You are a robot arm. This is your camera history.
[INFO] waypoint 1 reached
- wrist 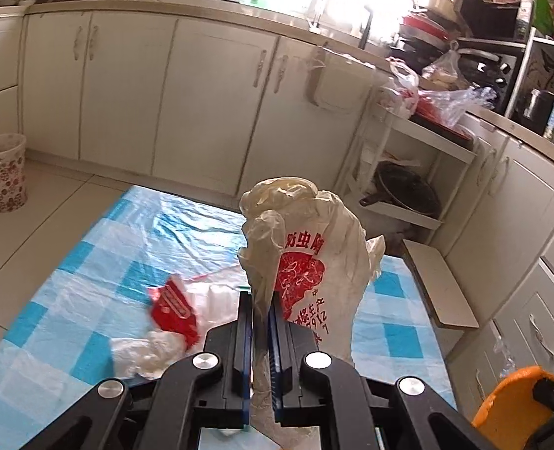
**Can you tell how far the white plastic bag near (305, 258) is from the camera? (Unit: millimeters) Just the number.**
136

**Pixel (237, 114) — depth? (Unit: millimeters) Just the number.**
1046

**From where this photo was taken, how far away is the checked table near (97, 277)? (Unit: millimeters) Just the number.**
297

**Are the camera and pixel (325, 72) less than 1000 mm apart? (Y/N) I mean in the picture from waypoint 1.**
Y

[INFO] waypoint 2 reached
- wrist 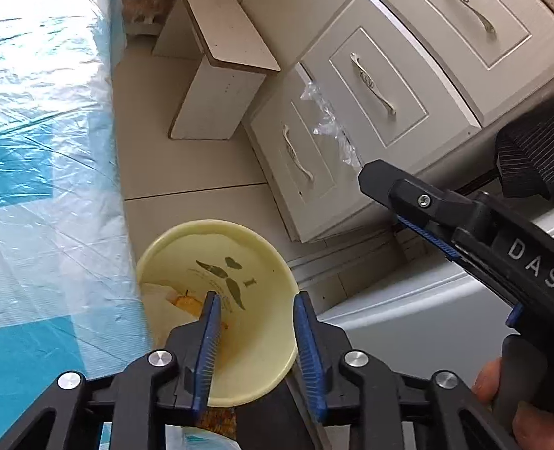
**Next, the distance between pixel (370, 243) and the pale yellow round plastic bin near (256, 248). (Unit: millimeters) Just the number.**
647

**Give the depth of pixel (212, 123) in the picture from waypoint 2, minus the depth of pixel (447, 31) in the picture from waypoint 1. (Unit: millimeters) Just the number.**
-348

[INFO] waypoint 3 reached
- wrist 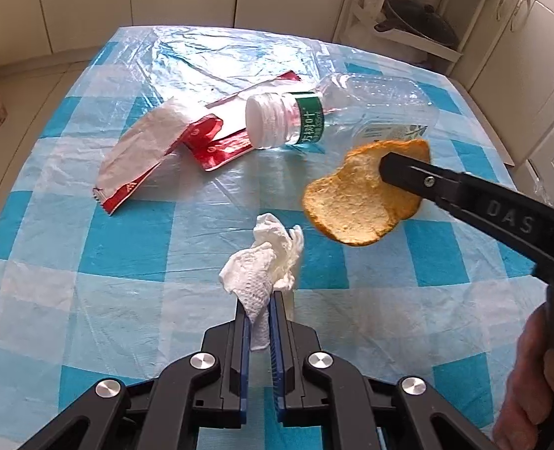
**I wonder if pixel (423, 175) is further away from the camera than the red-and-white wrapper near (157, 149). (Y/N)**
N

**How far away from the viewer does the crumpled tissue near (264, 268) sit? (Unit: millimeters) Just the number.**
120

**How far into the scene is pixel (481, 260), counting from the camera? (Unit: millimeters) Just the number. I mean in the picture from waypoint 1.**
781

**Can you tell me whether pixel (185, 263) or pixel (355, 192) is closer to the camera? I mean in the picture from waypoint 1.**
pixel (185, 263)

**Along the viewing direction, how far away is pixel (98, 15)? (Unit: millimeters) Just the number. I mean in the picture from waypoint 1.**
798

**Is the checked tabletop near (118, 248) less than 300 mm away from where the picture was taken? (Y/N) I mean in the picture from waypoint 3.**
Y

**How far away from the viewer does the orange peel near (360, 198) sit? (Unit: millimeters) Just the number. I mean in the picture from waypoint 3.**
168

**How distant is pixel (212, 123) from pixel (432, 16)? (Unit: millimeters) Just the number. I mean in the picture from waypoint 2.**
541

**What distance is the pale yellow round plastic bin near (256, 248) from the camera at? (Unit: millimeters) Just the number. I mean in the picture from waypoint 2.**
393

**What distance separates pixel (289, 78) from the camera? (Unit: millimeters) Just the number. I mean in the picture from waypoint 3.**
287

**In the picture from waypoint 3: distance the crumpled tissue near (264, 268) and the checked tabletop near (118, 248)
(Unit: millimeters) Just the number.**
102

